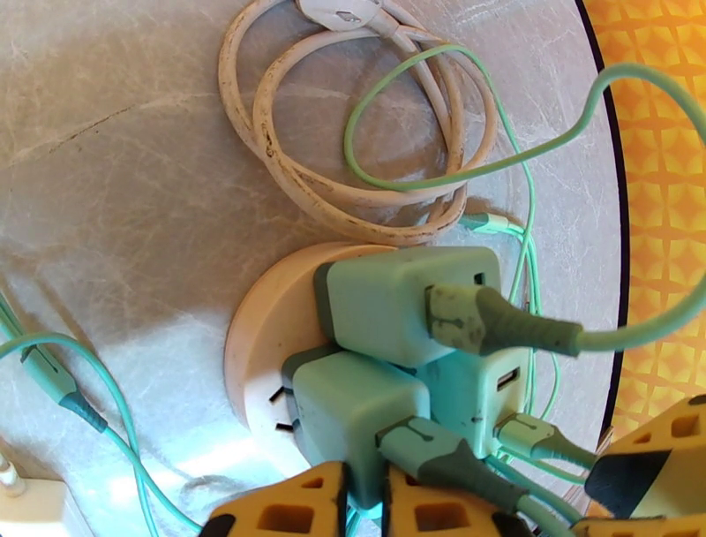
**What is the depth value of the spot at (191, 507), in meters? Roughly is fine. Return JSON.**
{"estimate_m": 0.13}

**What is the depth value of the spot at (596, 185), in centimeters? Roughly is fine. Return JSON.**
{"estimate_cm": 30}

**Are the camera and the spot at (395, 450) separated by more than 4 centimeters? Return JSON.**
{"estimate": true}

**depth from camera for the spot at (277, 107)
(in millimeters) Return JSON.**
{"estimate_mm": 131}

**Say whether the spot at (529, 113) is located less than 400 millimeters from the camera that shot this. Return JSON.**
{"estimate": true}

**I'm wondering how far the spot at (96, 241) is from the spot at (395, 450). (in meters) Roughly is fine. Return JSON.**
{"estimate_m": 0.11}

